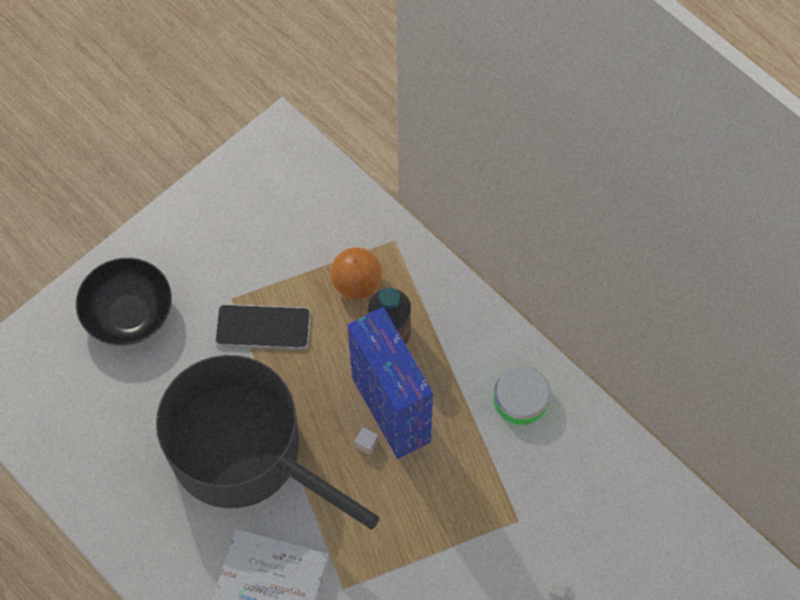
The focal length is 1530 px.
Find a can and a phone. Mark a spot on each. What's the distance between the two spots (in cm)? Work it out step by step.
Can: at (521, 395), depth ≈ 227.9 cm
Phone: at (263, 327), depth ≈ 235.3 cm
Gap across the image ≈ 40.3 cm
Depth gap = 235.3 - 227.9 = 7.4 cm
Distance = √(gap across the image² + depth gap²) = √(40.3² + 7.4²) = 41.0 cm
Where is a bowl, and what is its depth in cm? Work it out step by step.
Position in the image: (123, 301)
Opposite edges: (90, 334), (157, 268)
Span in the image = √((157 - 90)² + (334 - 268)²) = 94 px
Real span ≈ 14.4 cm
Depth = focal length × real span / span in the image = 1530 × 14.4 / 94 = 234.4 cm
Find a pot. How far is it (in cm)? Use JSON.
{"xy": [237, 436], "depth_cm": 228.5}
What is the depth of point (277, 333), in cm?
234.9
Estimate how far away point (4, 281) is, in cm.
320.1
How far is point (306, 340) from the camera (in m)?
2.344
